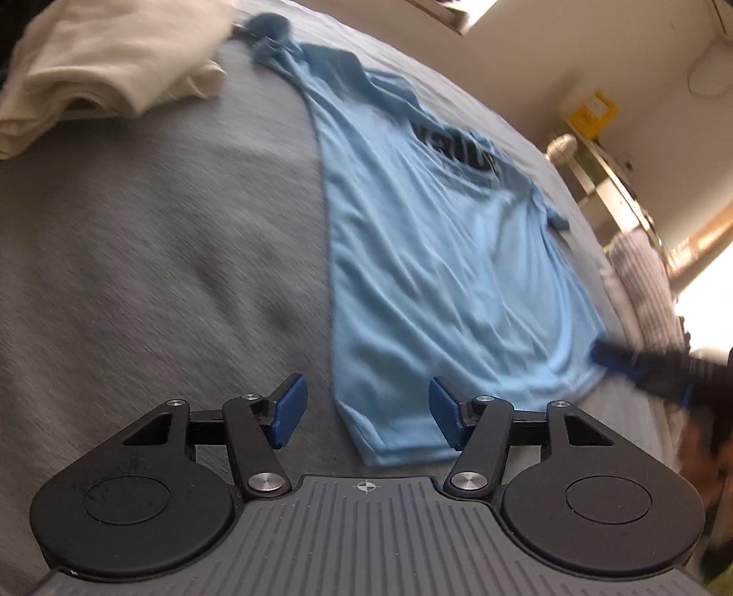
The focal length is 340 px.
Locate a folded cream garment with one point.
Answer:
[105, 68]

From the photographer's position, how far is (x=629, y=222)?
107.6 cm

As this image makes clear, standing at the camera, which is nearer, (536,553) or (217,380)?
(536,553)

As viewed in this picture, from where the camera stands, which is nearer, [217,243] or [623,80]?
[217,243]

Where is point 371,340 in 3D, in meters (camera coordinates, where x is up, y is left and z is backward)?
(-0.020, -0.001, -0.184)

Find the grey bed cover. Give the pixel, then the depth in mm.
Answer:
(160,238), 143 mm

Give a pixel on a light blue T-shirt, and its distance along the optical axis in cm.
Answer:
[440, 238], 27.5 cm

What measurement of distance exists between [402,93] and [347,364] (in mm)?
367

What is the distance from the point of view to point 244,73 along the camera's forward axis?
0.26 metres

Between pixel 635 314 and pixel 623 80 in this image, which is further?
pixel 623 80

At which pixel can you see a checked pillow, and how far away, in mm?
[646, 284], 490 mm

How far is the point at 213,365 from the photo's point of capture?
0.13m

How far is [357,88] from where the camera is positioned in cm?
33.7

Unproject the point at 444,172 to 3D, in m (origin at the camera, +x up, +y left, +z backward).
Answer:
(0.141, -0.080, -0.347)

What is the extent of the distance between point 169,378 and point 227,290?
0.167 ft

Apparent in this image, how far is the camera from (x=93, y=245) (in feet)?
0.39

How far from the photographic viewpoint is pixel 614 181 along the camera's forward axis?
1129 mm

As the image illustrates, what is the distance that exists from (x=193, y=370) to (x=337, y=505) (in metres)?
0.10

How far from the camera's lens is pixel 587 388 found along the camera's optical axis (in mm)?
313

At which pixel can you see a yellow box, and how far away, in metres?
[591,110], 1.203 metres

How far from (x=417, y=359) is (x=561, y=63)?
5.723ft

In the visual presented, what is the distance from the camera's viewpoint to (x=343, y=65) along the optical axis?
0.32 metres
